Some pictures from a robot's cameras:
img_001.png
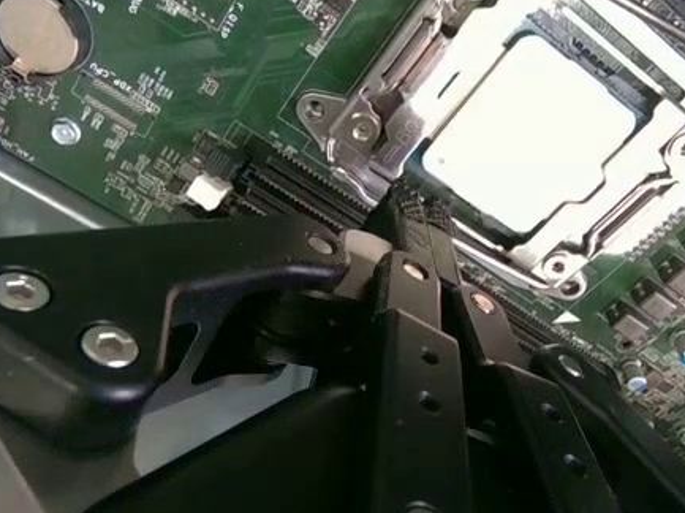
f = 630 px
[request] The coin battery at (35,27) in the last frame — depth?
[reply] 15.4 centimetres.
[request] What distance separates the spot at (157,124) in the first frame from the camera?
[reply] 17.2 centimetres.
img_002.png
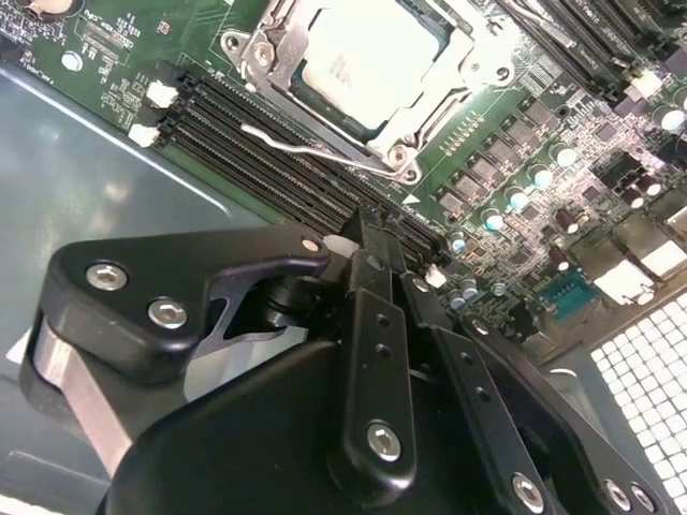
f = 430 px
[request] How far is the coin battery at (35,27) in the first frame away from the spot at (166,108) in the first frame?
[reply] 3.5 centimetres.
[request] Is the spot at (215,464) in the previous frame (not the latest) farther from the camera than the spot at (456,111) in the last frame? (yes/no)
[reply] No.
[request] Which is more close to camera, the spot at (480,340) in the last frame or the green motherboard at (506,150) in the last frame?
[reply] The spot at (480,340) in the last frame.
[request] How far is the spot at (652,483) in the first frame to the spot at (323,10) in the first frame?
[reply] 12.2 centimetres.
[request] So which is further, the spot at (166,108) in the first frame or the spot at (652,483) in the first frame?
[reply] The spot at (166,108) in the first frame.
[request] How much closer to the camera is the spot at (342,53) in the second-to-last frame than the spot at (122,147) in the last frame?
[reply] 3.2 centimetres.
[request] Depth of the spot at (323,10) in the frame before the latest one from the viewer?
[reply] 15.2 centimetres.
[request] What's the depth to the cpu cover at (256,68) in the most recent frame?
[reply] 16.9 centimetres.
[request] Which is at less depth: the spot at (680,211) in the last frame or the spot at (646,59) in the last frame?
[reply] The spot at (646,59) in the last frame.
